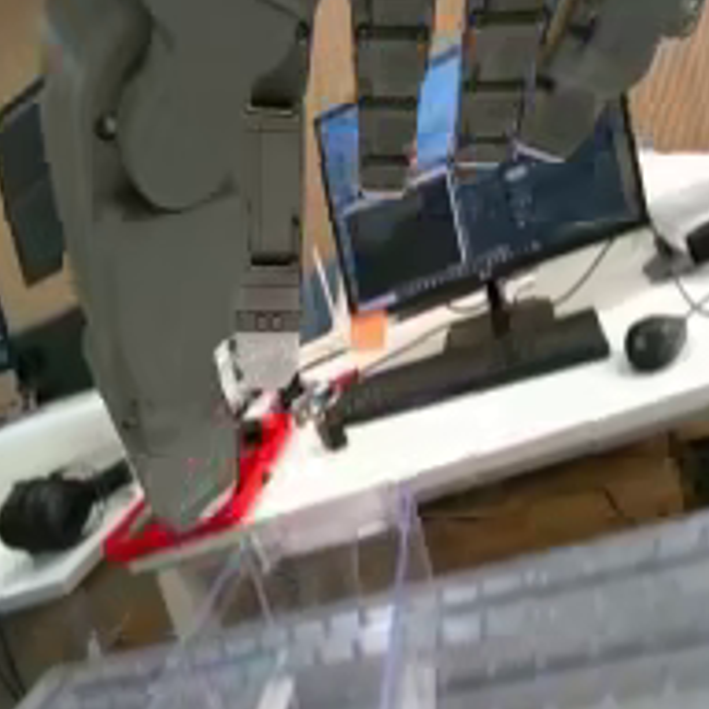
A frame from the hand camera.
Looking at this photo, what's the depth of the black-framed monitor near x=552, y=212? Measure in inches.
It's 34.3 in away.
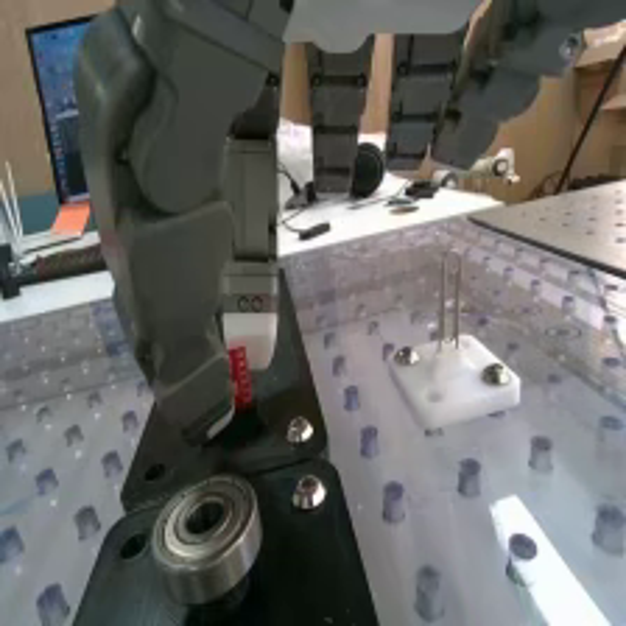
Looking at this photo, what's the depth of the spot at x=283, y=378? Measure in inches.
It's 6.5 in away.
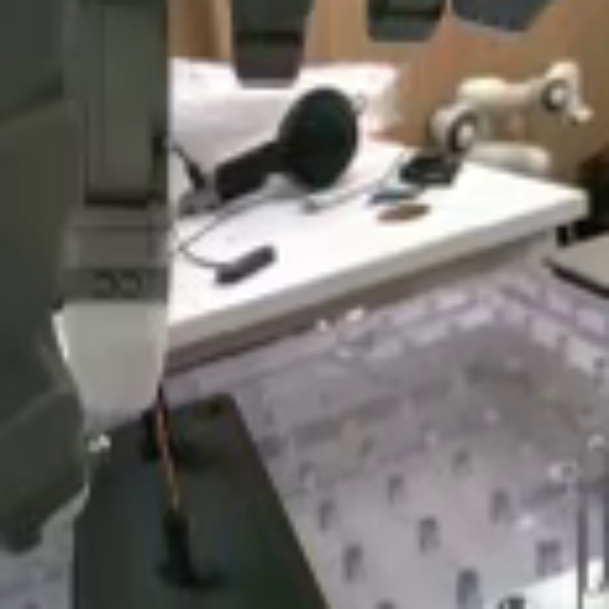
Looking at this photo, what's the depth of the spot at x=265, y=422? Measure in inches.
It's 12.1 in away.
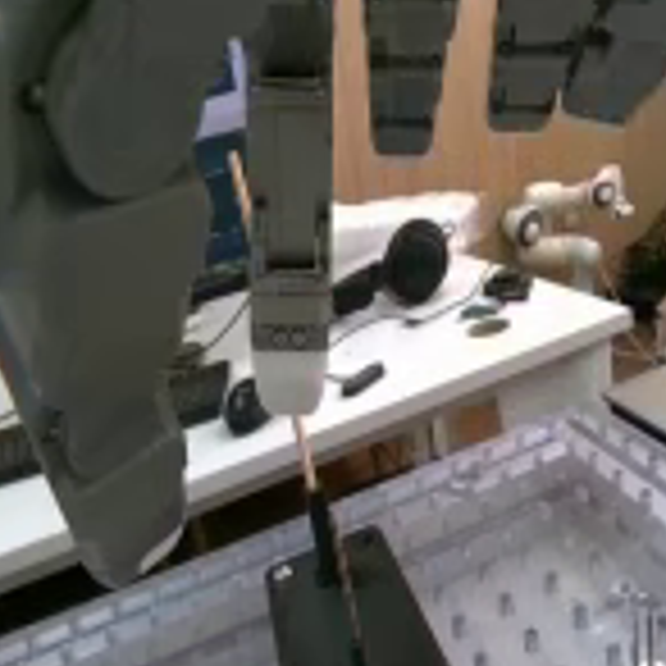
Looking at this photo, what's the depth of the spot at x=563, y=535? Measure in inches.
It's 12.8 in away.
